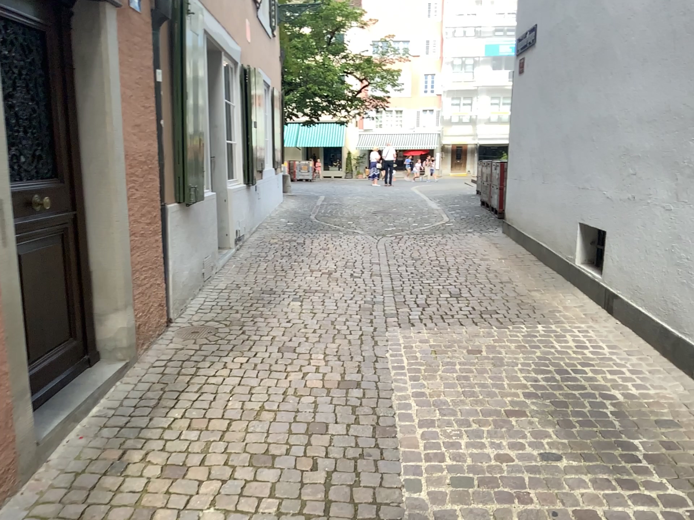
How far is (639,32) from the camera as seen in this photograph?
3986 mm

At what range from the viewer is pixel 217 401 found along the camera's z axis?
306cm

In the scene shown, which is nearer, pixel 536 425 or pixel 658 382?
pixel 536 425

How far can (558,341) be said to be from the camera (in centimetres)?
386

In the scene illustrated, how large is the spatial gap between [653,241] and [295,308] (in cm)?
262

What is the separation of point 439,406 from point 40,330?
6.57 ft

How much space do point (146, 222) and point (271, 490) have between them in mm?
2067

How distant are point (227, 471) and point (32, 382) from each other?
95 centimetres

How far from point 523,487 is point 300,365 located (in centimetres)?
158

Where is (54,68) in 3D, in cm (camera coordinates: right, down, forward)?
(-145, -97, 291)

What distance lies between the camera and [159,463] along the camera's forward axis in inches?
97.4

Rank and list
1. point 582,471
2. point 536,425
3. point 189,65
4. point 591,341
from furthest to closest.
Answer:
1. point 189,65
2. point 591,341
3. point 536,425
4. point 582,471

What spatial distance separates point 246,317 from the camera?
4426 millimetres

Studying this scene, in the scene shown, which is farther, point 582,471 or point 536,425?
point 536,425

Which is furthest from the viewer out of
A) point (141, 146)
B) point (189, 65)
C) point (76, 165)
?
point (189, 65)

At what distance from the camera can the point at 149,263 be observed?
3758mm

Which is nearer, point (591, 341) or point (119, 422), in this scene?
point (119, 422)

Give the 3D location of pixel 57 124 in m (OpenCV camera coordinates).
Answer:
(-1.46, -0.70, 2.95)

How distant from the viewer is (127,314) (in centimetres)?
349

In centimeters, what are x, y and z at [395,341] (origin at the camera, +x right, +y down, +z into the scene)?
(37, 55, 394)

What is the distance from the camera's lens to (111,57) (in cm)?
321

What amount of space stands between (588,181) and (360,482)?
3.61m

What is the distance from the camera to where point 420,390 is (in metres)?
3.20
